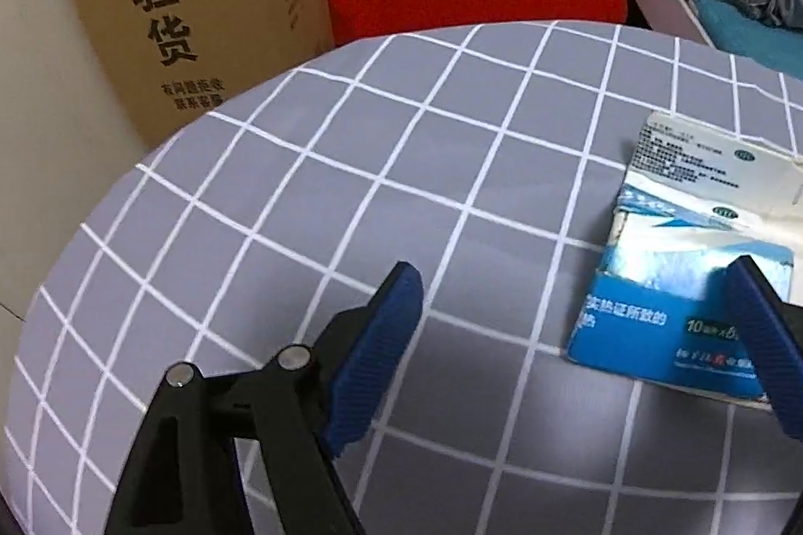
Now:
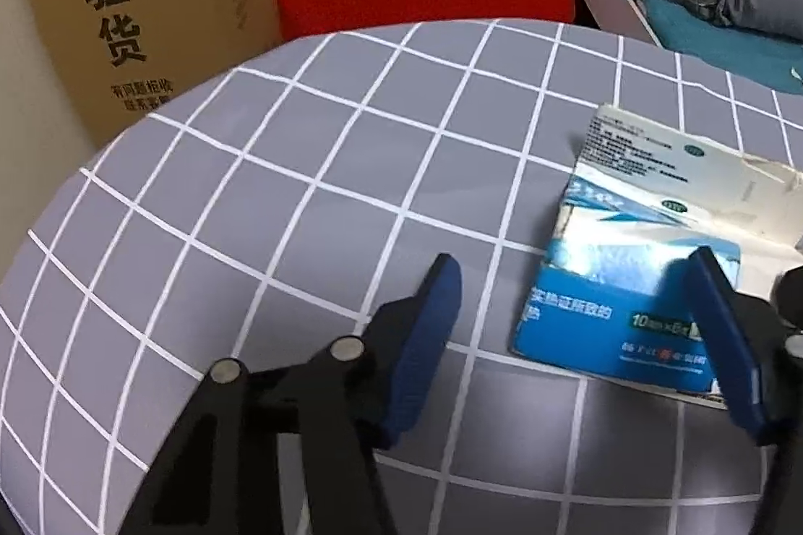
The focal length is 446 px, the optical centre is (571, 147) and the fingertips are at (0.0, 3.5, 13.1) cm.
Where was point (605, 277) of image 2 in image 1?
[660, 284]
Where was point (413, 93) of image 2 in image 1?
[475, 94]
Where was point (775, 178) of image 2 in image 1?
out of view
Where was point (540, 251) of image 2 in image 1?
[601, 252]
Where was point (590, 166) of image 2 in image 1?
[641, 174]
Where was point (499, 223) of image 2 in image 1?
[560, 221]
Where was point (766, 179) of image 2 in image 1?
out of view
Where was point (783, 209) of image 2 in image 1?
out of view
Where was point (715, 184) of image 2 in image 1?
[765, 189]
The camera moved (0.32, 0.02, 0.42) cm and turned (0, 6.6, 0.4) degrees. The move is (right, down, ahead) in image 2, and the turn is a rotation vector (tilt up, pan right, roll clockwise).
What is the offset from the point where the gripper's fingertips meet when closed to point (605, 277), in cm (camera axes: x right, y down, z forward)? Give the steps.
Same point in image 1: (660, 284)
Lens distortion: small
Corrected for the turn = (660, 284) rotated by (0, -6.6, -0.4) degrees = (608, 281)
Shift in y = 281 - 277 = 4 px, too small to triangulate
Depth ≈ 11.6 cm
Right of the camera = (x - centre x) * depth / focal length = (605 - 571) * 11.6 / 446 = 0.9 cm
Down from the camera = (y - centre y) * depth / focal length = (277 - 147) * 11.6 / 446 = 3.4 cm
From the fingertips = (right, down, depth) - fingertips = (0.9, 3.4, 11.6) - (0.0, 3.5, 13.1) = (0.9, -0.1, -1.5) cm
Between the fingers? yes
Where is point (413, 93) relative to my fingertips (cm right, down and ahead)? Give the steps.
Same point in image 1: (475, 94)
Lens distortion: small
Corrected for the turn = (475, 94) rotated by (0, -6.6, -0.4) degrees = (419, 93)
Shift in x = 419 - 413 = 6 px, too small to triangulate
Depth ≈ 16.9 cm
Right of the camera ≈ -6.3 cm
Down from the camera ≈ -2.1 cm
From the fingertips = (right, down, depth) - fingertips = (-6.3, -2.1, 16.9) - (0.0, 3.5, 13.1) = (-6.3, -5.6, 3.8) cm
Between the fingers? no
